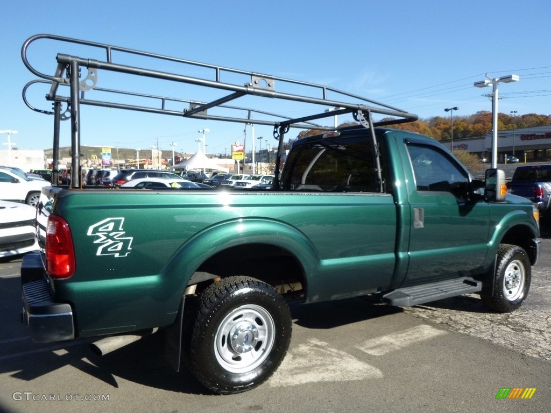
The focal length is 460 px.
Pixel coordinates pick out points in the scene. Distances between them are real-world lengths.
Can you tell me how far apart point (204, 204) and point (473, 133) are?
6886 cm

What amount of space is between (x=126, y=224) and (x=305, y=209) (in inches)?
53.7

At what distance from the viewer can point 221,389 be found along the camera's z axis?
328 cm

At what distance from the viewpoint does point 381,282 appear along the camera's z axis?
417 cm

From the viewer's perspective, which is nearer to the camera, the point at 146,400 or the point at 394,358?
the point at 146,400

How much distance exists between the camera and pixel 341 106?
4.07m

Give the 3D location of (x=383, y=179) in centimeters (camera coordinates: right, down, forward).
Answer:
(101, -25, 430)

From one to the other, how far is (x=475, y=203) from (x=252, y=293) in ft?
8.92

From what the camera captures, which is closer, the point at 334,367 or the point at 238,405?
the point at 238,405

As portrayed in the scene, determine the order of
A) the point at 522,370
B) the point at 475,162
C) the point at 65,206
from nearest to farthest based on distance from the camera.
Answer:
1. the point at 65,206
2. the point at 522,370
3. the point at 475,162

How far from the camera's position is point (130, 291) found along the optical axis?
293 centimetres

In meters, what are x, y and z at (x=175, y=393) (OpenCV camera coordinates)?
(-0.74, 1.37, 3.38)

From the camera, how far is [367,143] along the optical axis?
466cm

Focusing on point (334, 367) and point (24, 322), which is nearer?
point (24, 322)

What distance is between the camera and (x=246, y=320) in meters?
3.41

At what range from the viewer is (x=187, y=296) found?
11.1 feet

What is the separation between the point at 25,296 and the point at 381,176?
3.07 metres

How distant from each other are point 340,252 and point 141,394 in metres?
1.86

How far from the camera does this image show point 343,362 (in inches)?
157

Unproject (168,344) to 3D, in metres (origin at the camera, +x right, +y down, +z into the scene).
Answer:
(-0.76, 0.98, 3.27)

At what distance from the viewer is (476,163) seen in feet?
172

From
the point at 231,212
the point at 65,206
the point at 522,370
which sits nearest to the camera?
the point at 65,206

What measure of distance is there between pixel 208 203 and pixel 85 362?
77.1 inches
